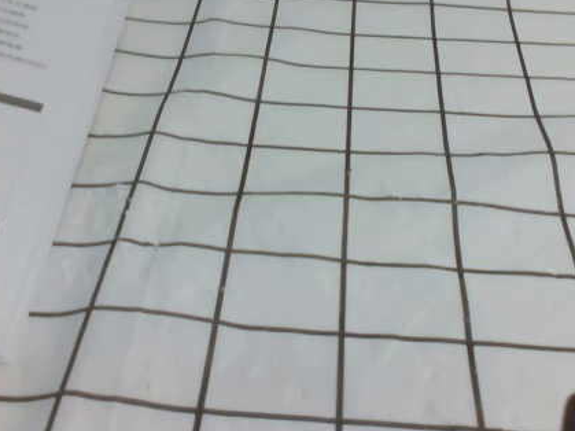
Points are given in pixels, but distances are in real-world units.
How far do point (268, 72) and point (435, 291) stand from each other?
0.567 feet

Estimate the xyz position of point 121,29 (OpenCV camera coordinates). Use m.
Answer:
(-0.094, -0.106, 0.476)

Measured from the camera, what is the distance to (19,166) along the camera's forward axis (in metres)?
0.372

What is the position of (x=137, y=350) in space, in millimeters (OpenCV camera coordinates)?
(-55, 50, 306)

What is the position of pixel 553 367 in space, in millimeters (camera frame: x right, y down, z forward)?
(100, 57, 312)

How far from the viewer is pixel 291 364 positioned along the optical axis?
30.6 centimetres

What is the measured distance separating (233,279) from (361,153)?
105 millimetres

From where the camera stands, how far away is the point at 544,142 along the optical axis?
417 mm

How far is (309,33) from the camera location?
0.483 metres

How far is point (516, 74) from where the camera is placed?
1.516 feet

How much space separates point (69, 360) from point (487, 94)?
26.3cm

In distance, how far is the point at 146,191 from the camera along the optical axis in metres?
0.373

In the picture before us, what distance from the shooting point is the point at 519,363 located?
31.3 centimetres

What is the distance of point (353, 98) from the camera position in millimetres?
437

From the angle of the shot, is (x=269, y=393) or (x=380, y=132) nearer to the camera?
(x=269, y=393)

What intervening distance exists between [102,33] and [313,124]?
0.458ft

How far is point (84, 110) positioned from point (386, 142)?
15.1 cm

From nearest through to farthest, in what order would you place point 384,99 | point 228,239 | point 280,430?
point 280,430 < point 228,239 < point 384,99

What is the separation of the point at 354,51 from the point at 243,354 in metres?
0.225

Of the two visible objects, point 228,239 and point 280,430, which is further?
point 228,239

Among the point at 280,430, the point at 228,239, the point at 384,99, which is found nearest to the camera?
the point at 280,430

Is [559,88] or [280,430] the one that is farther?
[559,88]

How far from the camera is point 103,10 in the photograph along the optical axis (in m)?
0.488
